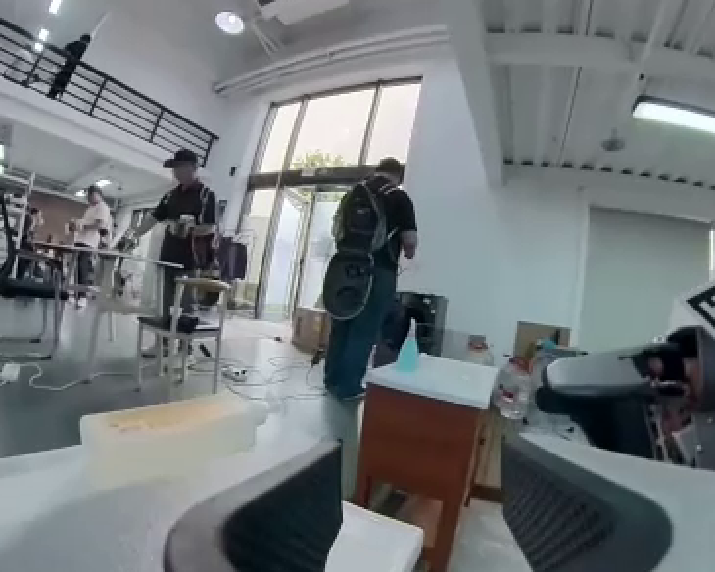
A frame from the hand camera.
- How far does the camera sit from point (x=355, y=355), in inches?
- 82.6 inches
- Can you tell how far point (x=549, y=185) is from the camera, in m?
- 3.062 metres
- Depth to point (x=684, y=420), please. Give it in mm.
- 116 millimetres
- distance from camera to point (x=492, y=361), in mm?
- 2880 millimetres
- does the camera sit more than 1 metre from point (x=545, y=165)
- yep
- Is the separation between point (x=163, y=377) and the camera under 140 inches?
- yep
